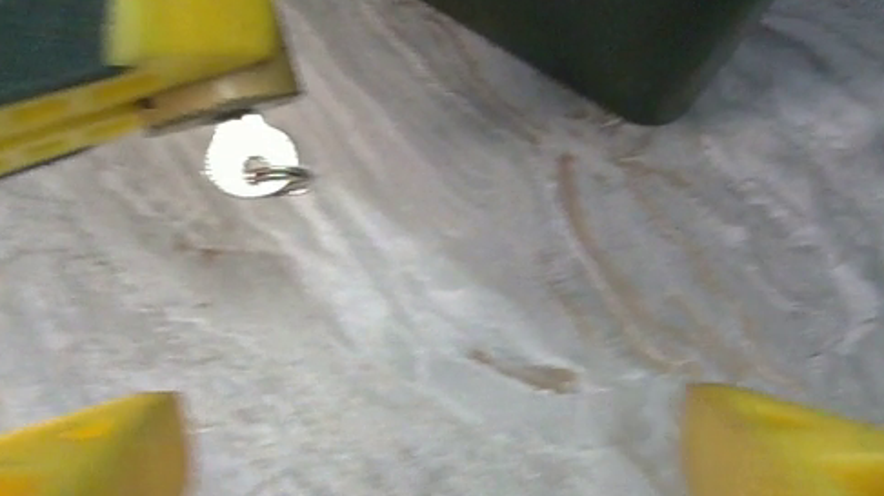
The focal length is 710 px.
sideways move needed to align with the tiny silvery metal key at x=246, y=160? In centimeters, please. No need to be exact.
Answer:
Left: 4 centimeters.
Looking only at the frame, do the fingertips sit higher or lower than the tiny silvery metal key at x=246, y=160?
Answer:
Lower.
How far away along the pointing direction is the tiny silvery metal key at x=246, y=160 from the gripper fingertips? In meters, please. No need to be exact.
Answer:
0.09 meters.
